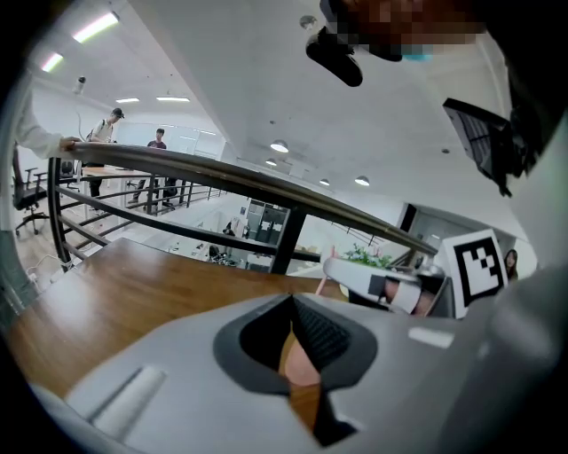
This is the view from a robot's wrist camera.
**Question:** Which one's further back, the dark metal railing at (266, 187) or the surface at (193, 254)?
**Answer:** The surface at (193, 254).

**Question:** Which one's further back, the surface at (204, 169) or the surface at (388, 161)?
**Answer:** The surface at (388, 161).

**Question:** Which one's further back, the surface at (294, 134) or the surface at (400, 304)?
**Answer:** The surface at (294, 134).

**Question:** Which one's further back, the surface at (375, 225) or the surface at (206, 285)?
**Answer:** The surface at (375, 225).

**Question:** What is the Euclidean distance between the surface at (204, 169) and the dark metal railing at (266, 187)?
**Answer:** 7.0 inches.

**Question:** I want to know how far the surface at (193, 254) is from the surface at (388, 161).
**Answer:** 250.5 inches.

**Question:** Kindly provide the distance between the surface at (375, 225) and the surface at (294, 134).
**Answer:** 170.8 inches.

